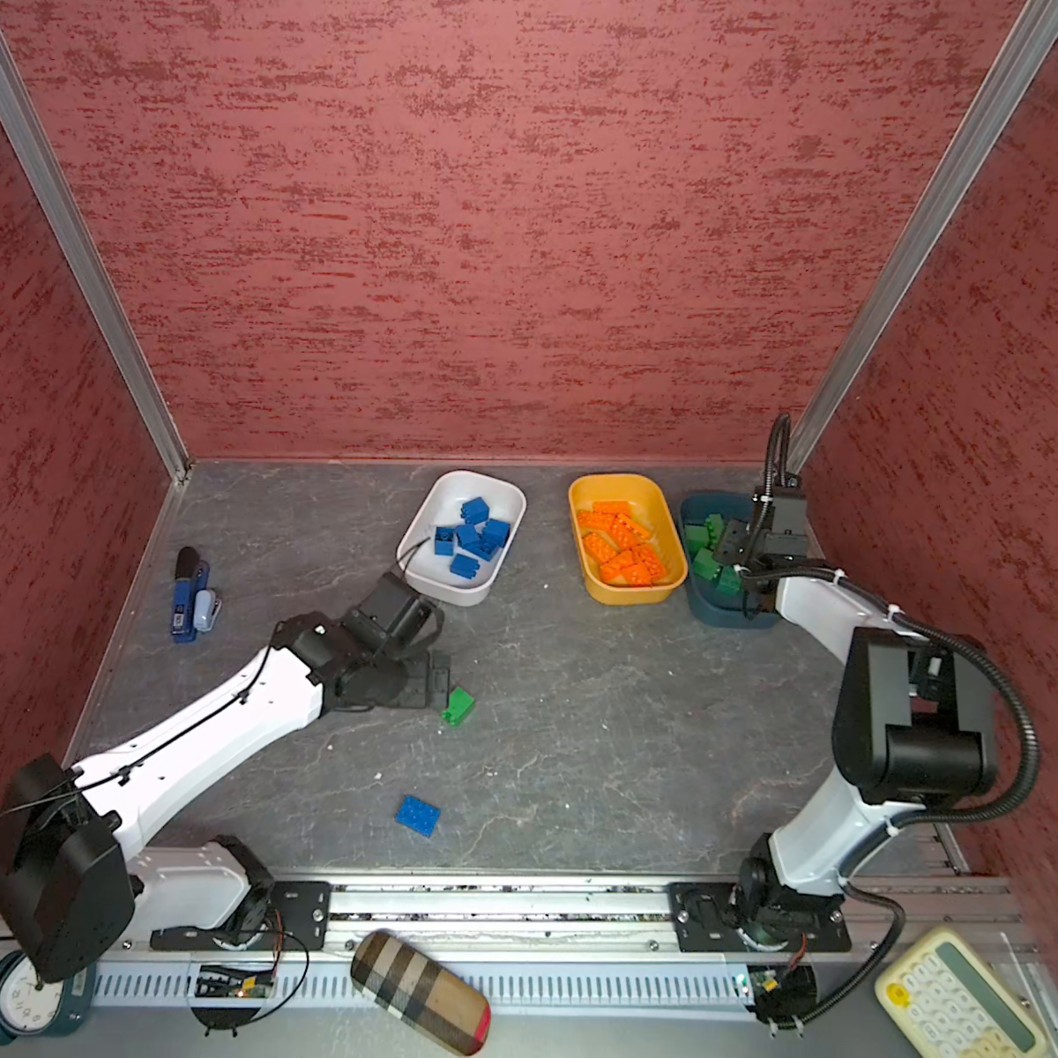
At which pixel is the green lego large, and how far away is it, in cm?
(457, 704), 90.4 cm
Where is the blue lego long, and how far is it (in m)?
(475, 508), 1.142 m
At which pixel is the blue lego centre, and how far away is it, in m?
(495, 533), 1.097 m
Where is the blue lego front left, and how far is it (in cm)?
(417, 815), 81.2 cm
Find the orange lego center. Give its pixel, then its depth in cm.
(595, 541), 109.8 cm
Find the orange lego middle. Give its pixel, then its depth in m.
(623, 572), 1.079 m
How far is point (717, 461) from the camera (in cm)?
127.7
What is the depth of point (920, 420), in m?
0.934
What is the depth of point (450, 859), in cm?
80.2
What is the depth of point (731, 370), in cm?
111.2
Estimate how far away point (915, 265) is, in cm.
93.9
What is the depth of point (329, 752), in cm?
88.2
